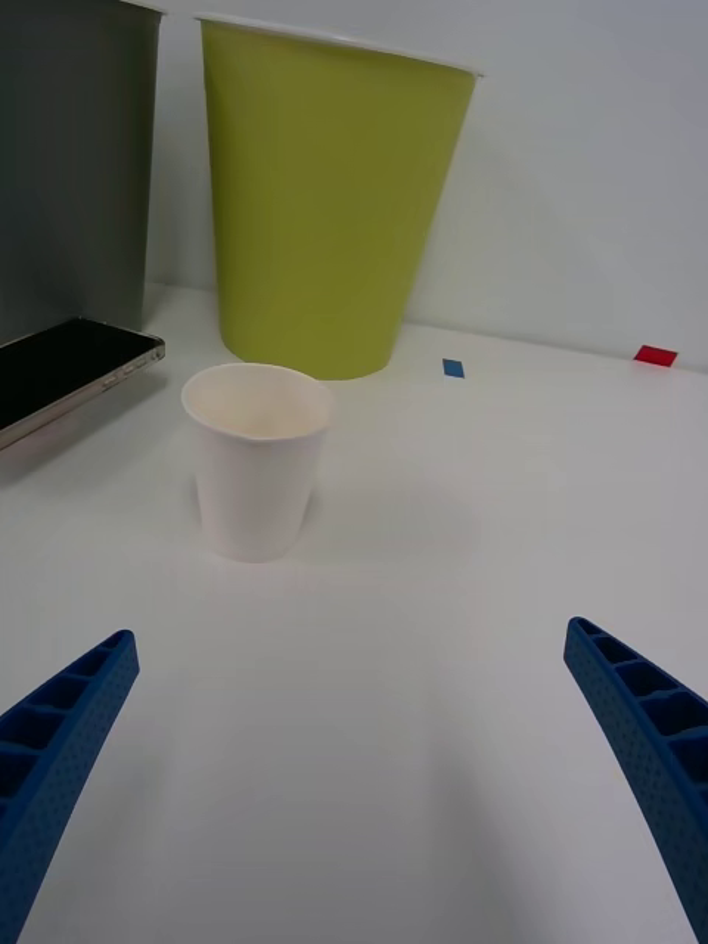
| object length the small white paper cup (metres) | 0.101 |
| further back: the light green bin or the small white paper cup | light green bin |
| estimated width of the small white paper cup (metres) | 0.057 |
